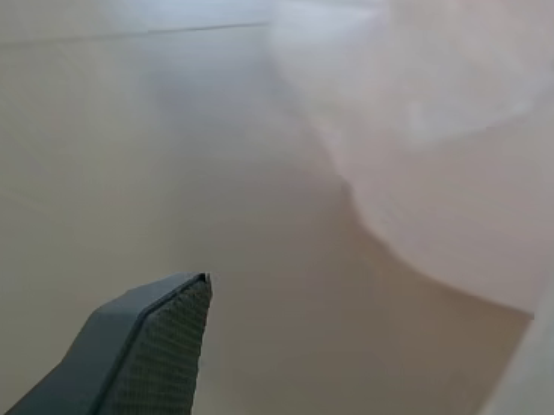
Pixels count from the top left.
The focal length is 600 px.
The scene depth at point x=142, y=325 is 76 millimetres.
Point x=142, y=325 and point x=231, y=21 are 247 millimetres apart.
From where the picture was taken, point x=231, y=21 is about 299 millimetres away.
From where the picture was taken, point x=196, y=323 is about 97 millimetres away.
